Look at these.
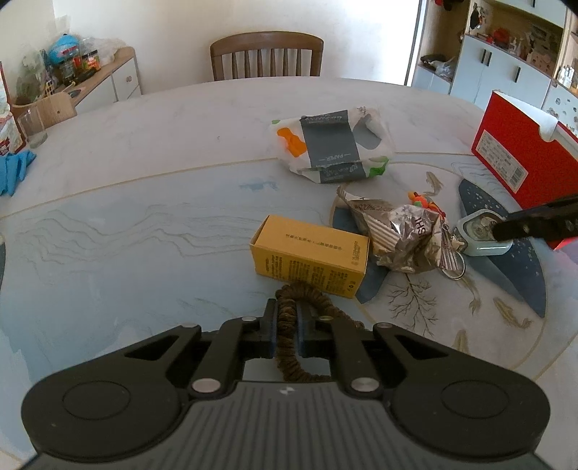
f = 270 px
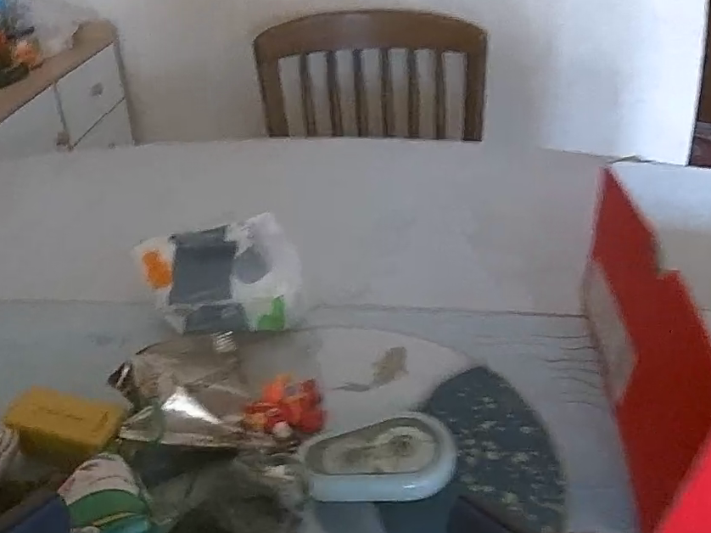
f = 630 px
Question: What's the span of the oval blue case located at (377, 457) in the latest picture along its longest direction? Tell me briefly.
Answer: That's around 7.8 centimetres.

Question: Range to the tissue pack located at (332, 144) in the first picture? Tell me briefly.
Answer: 23.3 centimetres.

